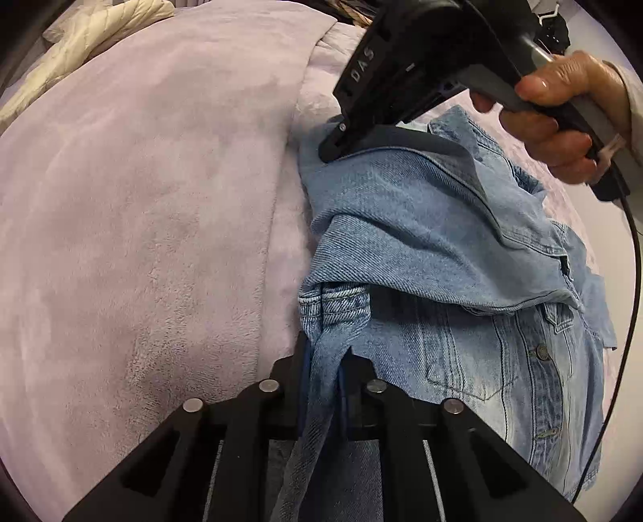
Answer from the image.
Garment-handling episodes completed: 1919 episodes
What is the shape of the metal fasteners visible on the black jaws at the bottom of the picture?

Round.

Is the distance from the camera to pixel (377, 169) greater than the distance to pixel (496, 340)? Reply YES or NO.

NO.

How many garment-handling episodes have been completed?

A total of 1919 episodes have been completed.

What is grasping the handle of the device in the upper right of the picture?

It is a human hand.

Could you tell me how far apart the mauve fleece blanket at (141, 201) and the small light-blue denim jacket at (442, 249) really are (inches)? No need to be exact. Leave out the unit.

7

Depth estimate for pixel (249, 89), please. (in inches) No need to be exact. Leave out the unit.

7

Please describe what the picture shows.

A light-blue denim garment lies on a pale pinkish blanket, held by black gripper jaws at the bottom and by a second black gripping device in a person's hand at the upper right.

